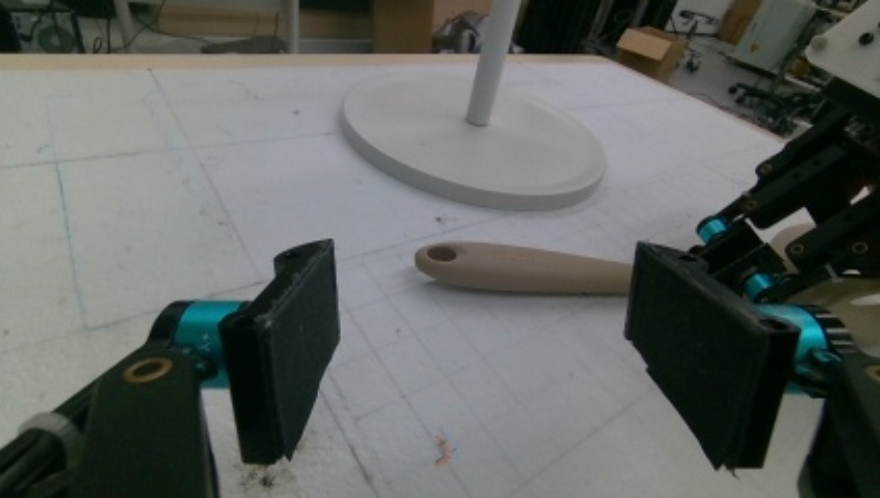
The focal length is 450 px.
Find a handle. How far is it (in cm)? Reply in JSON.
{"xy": [490, 266], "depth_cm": 21.2}
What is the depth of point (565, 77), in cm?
55.9
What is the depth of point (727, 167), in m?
0.430
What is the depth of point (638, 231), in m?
0.299
